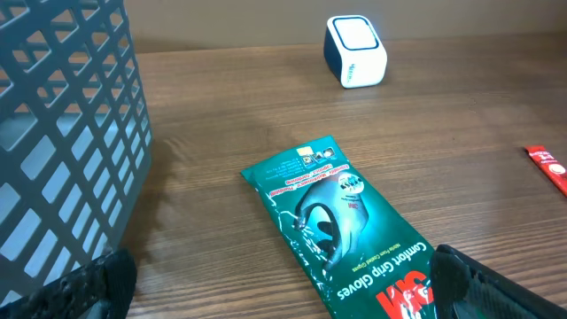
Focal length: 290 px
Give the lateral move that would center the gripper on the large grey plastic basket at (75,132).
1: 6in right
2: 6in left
2
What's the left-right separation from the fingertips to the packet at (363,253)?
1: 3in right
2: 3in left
1
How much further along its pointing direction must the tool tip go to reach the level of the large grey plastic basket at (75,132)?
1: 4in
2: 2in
1
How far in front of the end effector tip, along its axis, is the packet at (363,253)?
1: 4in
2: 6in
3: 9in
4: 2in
2
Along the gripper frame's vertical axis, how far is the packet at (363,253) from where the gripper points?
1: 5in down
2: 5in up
1
